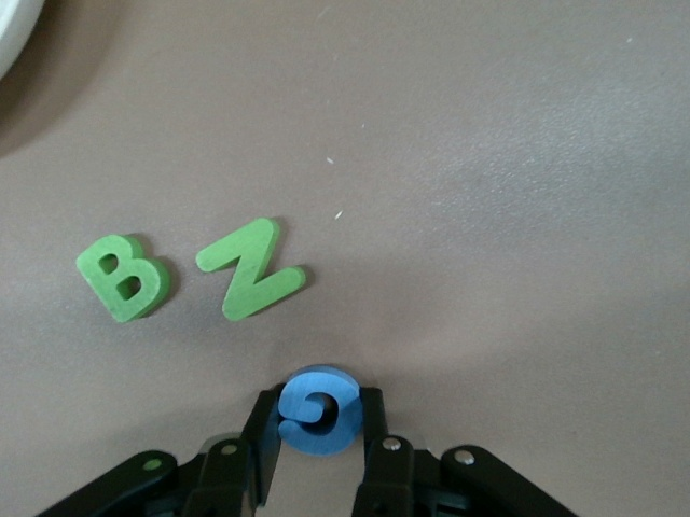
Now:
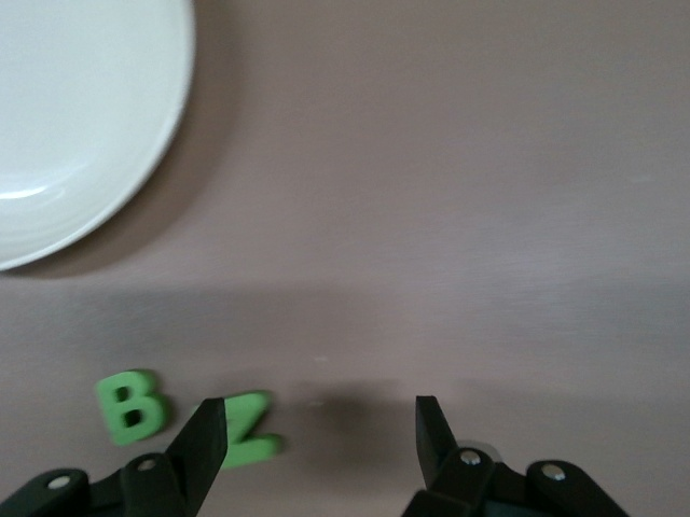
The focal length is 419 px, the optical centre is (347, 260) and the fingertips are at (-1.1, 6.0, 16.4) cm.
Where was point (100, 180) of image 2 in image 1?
out of view
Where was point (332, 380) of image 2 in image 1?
[350, 181]
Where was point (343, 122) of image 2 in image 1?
out of view
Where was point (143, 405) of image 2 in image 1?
[136, 270]
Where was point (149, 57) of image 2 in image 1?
out of view
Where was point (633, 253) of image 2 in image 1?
out of view
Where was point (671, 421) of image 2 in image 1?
out of view
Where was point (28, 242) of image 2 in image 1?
out of view
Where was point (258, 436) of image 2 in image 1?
[280, 269]
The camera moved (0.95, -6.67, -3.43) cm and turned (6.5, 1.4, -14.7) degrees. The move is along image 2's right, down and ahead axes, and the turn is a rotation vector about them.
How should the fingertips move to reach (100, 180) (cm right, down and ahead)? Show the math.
In image 1: out of view, so can't triangulate
Depth ≈ 19.8 cm
Right of the camera = (x - centre x) · depth / focal length = (100 - 347) · 19.8 / 419 = -11.7 cm
Down from the camera = (y - centre y) · depth / focal length = (180 - 260) · 19.8 / 419 = -3.8 cm
From the fingertips = (right, down, depth) - fingertips = (-11.7, -3.8, 19.8) - (-1.1, 6.0, 16.4) = (-10.6, -9.8, 3.4) cm
Is that point where the fingertips would close? no
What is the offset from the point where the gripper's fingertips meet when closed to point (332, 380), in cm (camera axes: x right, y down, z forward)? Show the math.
In image 1: (350, 181)
Lens distortion: small
Without the rotation = (350, 181) rotated by (-6.5, -1.4, 14.7) degrees = (354, 231)
Parallax in y = 231 - 380 = -149 px
Pixels from centre = 231 - 260 = -29 px
Depth = (focal length · move down - pixels from centre · move ahead) / parallax = (419 · (-6.67) - (-29) · (-3.43)) / (-149) = (-2794.73 - 99.47) / (-149) = -2894.2 / (-149) = 19.4 cm
Right of the camera = (x - centre x) · depth / focal length = (332 - 347) · 19.4 / 419 = -0.7 cm
Down from the camera = (y - centre y) · depth / focal length = (380 - 260) · 19.4 / 419 = 5.6 cm
From the fingertips = (right, down, depth) - fingertips = (-0.7, 5.6, 19.4) - (-1.1, 6.0, 16.4) = (0.4, -0.4, 3.0) cm
Is that point where the fingertips would close? no
